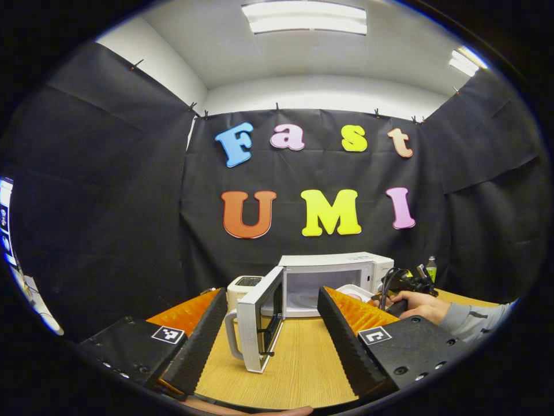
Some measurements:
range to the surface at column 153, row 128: 0.766 meters.
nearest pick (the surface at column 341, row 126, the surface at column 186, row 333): The surface at column 186, row 333.
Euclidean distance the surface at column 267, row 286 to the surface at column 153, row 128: 1.044 meters.
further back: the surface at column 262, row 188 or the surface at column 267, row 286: The surface at column 262, row 188.
